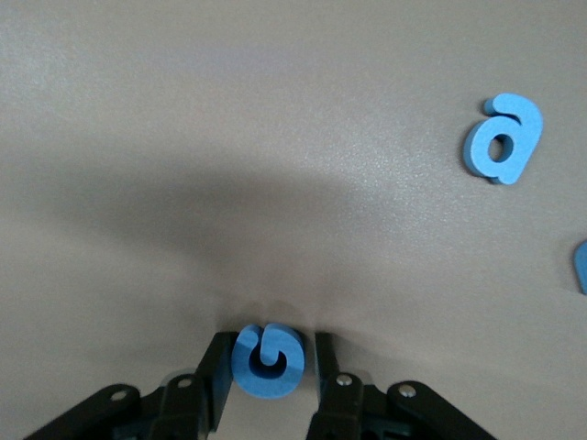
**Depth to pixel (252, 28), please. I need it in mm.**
142

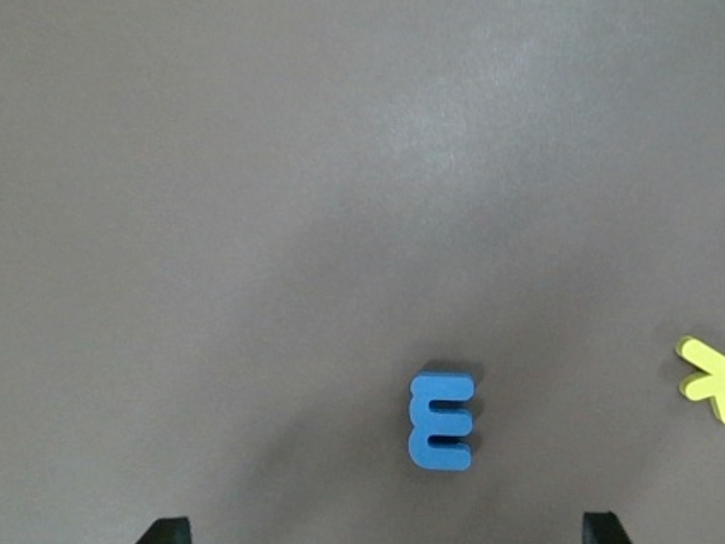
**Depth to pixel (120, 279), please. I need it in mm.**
270

